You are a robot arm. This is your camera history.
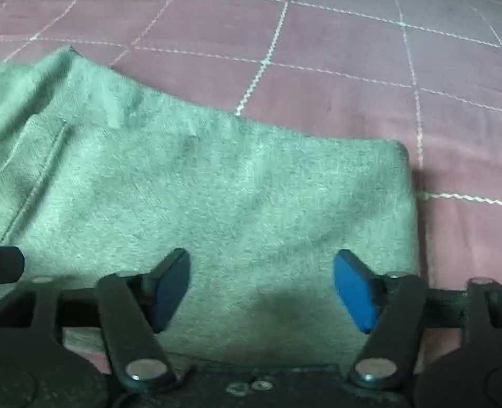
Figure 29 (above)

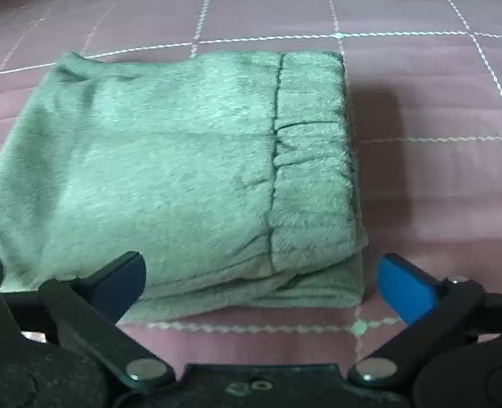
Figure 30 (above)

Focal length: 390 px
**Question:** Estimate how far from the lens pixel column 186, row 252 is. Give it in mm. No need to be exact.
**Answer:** I'd say 202 mm.

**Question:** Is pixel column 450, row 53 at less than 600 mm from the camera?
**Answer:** yes

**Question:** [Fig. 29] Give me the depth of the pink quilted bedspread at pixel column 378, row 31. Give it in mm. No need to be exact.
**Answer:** 429 mm, roughly.

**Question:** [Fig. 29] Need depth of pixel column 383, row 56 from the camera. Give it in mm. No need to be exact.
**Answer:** 384 mm or so.

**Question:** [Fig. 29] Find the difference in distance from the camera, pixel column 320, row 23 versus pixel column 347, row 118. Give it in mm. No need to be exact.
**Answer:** Depth difference is 129 mm.

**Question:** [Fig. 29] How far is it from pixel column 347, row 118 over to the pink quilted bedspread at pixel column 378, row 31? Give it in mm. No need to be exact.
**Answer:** Approximately 203 mm.

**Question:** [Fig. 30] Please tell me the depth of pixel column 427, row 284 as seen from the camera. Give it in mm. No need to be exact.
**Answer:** Somewhere near 98 mm.

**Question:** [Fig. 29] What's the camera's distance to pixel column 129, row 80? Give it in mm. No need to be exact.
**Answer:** Approximately 310 mm.

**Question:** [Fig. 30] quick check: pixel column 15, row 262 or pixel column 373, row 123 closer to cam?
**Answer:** It's pixel column 15, row 262.

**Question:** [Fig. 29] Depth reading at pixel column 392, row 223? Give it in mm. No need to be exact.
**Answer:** Maybe 214 mm.

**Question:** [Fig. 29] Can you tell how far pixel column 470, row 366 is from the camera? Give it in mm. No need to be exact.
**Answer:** Looks like 54 mm.

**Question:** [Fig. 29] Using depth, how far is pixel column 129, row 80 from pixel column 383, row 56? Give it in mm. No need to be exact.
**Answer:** I'd say 266 mm.

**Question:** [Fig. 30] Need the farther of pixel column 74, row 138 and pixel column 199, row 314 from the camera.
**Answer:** My answer is pixel column 74, row 138.

